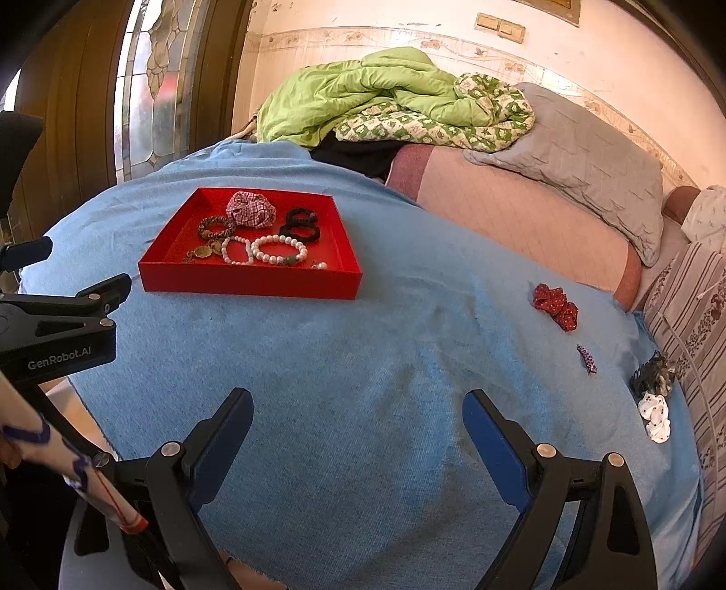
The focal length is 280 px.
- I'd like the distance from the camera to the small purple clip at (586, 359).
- That's 30.4 centimeters.
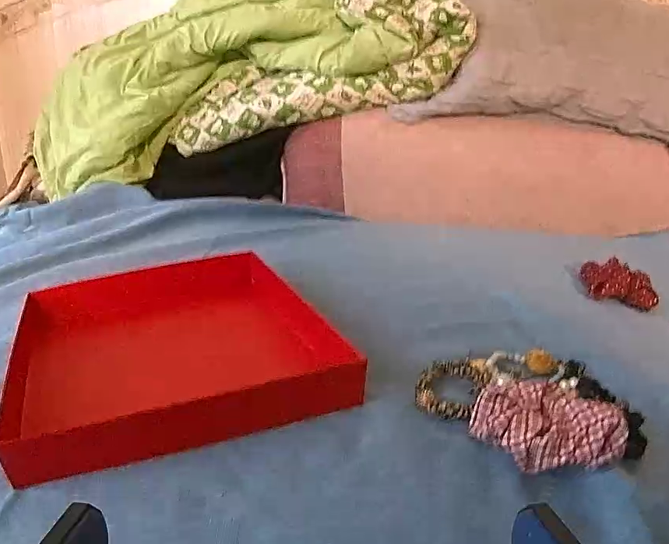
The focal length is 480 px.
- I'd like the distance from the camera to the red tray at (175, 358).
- That's 35.8 centimeters.
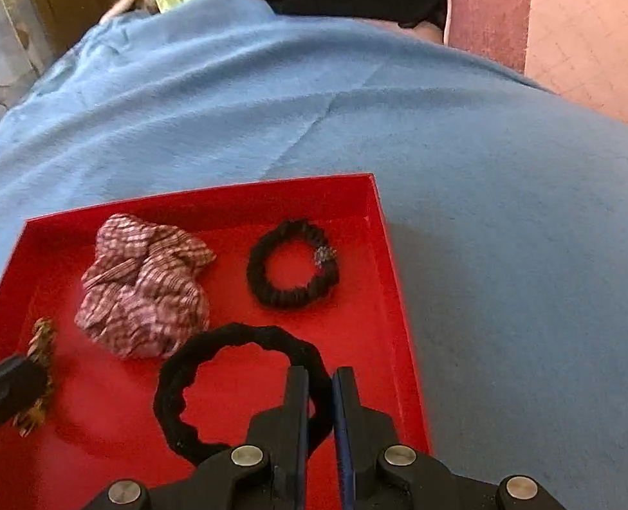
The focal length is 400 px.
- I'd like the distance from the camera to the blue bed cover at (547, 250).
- That's 22.3 centimeters.
